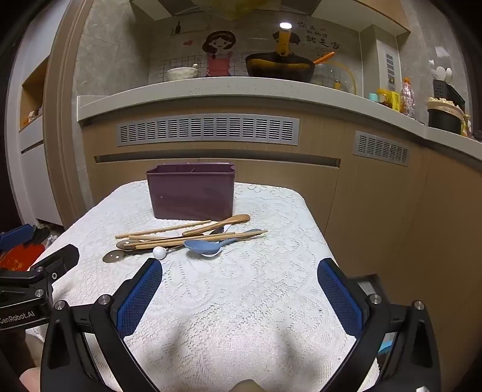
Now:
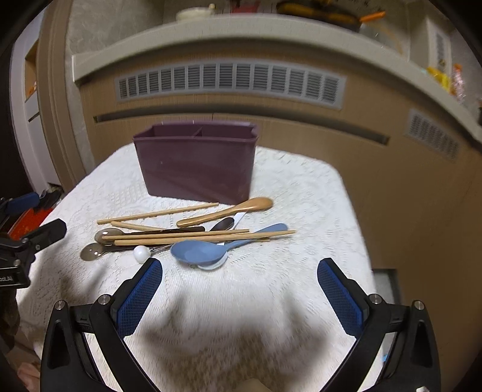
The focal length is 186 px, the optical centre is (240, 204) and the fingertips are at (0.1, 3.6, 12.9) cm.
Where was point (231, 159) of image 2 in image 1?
[218, 188]
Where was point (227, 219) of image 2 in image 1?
[218, 229]
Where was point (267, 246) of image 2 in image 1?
[249, 242]
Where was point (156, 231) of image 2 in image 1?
[167, 238]
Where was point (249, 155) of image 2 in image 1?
[231, 184]
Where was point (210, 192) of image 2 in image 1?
[203, 214]
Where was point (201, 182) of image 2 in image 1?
[196, 208]
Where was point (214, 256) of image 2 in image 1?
[213, 249]
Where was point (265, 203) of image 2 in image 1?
[245, 217]
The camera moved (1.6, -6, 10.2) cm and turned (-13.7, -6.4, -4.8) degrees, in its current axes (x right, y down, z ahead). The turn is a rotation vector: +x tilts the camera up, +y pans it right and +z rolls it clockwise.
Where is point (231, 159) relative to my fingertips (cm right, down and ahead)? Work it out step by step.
In image 1: (218, 188)
Lens distortion: too large to triangulate
Depth ≈ 23.6 cm
Right of the camera ≈ -1.1 cm
Down from the camera ≈ -5.9 cm
Offset = (right, down, depth) - fingertips = (-1.1, -5.9, 23.6) - (0.1, 3.6, 12.9) = (-1.2, -9.5, 10.7) cm
If I closed now, would that point be between the fingertips? no
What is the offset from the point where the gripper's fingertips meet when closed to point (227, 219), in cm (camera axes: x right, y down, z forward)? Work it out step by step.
In image 1: (218, 229)
Lens distortion: small
Corrected for the turn = (218, 229) rotated by (13.7, 6.4, 4.8) degrees = (239, 183)
Disparity in y = 183 - 219 = -36 px
Pixels from centre = 183 - 204 = -21 px
Depth = (focal length · move down - pixels from centre · move ahead) / disparity = (186 · (-6) - (-21) · 10.2) / (-36) = (-1116 - (-214.2)) / (-36) = -901.8 / (-36) = 25.0 cm
Right of the camera = (x - centre x) · depth / focal length = (227 - 240) · 25.0 / 186 = -1.7 cm
Down from the camera = (y - centre y) · depth / focal length = (219 - 204) · 25.0 / 186 = 2.0 cm
Offset = (right, down, depth) - fingertips = (-1.7, 2.0, 25.0) - (0.1, 3.6, 12.9) = (-1.8, -1.6, 12.1) cm
If I closed now, would that point be between the fingertips? no
